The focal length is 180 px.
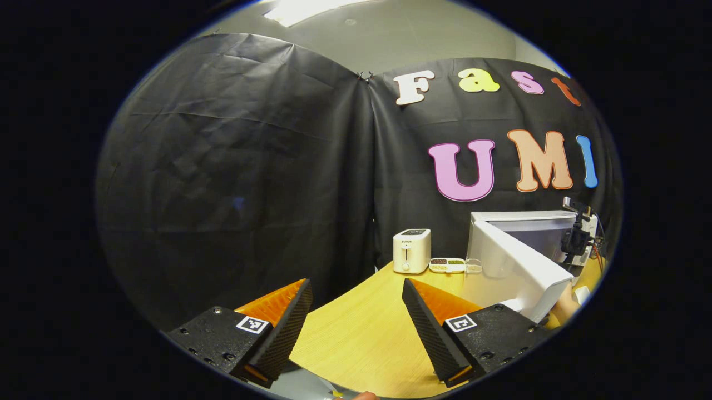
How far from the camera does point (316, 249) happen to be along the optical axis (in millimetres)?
594

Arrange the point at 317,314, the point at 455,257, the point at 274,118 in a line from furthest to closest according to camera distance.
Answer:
1. the point at 455,257
2. the point at 274,118
3. the point at 317,314

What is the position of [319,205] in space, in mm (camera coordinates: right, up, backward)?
(-132, -10, -621)

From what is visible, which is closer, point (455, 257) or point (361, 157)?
point (455, 257)

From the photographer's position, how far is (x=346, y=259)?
2.403ft

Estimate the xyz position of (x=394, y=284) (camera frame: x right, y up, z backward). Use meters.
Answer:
(0.121, -0.296, -0.507)

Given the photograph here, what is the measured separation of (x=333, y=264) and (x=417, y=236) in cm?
33.7

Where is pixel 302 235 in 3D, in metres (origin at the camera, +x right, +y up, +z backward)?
(-0.178, -0.120, -0.562)

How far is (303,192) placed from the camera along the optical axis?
0.579 metres

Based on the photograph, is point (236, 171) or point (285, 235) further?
point (285, 235)

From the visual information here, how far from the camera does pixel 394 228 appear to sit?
0.860 metres

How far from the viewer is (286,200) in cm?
52.9

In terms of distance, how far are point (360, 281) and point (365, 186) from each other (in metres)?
0.533

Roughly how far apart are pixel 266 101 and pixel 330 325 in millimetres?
749

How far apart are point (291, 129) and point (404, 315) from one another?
707 mm

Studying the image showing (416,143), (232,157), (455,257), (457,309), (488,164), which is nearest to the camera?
(457,309)

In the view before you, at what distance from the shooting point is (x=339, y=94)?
0.749 m

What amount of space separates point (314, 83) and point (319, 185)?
544 millimetres

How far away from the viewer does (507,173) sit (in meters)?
0.514

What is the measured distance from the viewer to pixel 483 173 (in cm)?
59.6

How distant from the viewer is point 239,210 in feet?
1.357

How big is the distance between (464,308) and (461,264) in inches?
26.12
